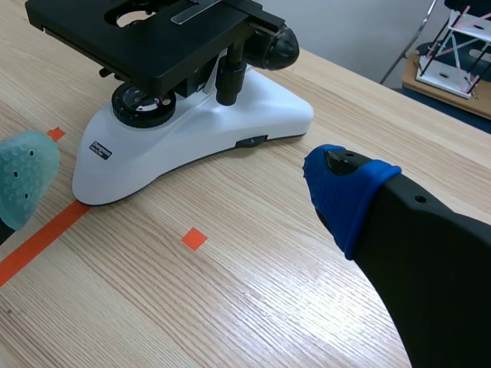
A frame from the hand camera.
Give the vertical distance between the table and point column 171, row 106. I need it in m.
~0.081 m

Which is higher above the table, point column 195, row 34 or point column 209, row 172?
point column 195, row 34

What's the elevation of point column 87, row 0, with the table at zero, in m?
~0.184 m

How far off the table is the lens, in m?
~0.331 m

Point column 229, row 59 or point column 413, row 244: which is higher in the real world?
point column 413, row 244

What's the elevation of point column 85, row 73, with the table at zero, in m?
~0.000 m

